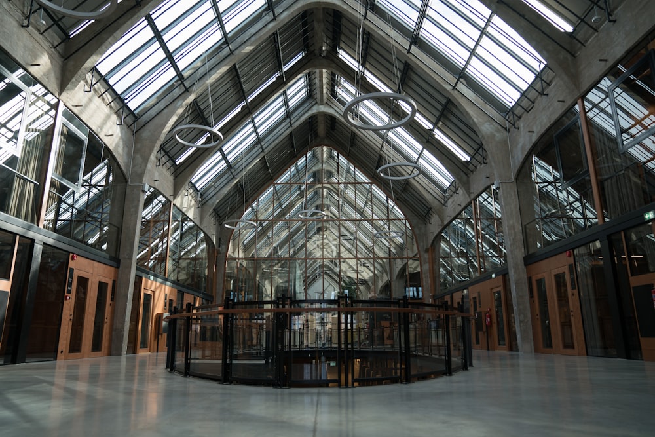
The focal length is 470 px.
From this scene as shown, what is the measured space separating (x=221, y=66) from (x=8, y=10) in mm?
10481

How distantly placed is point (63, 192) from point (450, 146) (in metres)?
20.9

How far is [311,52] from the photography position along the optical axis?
30.4 meters

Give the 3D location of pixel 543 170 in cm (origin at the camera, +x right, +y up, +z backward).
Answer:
(944, 209, -2047)

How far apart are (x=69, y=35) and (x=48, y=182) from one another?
212 inches

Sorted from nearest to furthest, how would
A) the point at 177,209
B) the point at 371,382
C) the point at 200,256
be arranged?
1. the point at 371,382
2. the point at 177,209
3. the point at 200,256

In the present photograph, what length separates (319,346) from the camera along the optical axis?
31.8 ft

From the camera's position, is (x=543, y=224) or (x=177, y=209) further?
(x=177, y=209)

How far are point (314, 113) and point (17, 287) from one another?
1002 inches

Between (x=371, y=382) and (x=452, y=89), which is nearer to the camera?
(x=371, y=382)

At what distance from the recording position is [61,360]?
1748cm

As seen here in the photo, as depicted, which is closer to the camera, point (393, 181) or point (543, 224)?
point (543, 224)

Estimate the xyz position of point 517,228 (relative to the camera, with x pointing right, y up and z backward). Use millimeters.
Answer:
(9027, -468, -22344)

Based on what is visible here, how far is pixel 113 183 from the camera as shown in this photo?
22.6 m

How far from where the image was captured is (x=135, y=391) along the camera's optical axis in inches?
309

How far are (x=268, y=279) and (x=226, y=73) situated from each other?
1888cm

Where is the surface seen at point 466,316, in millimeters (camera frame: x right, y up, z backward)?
(3686, -2585, -12430)

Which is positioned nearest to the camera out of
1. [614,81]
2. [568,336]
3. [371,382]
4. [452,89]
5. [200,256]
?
[371,382]

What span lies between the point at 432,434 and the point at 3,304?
1420 centimetres

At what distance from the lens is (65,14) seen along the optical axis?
11.9 meters

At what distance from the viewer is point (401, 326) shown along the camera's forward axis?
373 inches

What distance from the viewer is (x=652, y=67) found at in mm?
13273

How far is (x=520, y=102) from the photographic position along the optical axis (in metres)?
21.6
